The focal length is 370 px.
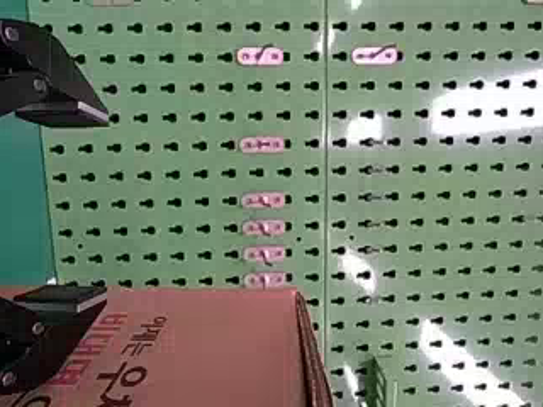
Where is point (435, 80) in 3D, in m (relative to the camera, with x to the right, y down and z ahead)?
(0.285, -0.214, 0.643)

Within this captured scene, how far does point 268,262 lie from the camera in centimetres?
68.4

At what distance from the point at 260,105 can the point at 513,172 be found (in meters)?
0.477

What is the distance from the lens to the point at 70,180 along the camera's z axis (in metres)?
0.632

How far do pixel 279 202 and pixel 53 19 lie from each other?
0.486 metres

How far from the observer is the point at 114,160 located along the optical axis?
24.86 inches

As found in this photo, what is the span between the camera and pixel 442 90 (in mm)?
646

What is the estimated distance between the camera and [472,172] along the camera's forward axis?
67.5 centimetres

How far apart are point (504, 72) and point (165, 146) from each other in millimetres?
613

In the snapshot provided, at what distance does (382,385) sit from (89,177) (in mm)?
664

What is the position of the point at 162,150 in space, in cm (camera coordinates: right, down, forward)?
(-19.1, -9.3, 63.4)

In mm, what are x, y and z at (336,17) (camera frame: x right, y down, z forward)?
(109, -312, 617)

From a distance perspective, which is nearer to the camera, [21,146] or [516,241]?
[21,146]

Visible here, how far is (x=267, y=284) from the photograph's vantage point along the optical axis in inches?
27.31

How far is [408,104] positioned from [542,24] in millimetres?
263

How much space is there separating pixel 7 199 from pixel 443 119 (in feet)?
2.575

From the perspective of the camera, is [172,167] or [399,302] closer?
[172,167]

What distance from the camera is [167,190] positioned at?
647 mm

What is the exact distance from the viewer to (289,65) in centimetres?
62.5

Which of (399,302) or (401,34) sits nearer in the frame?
(401,34)

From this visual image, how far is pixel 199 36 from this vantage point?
610mm
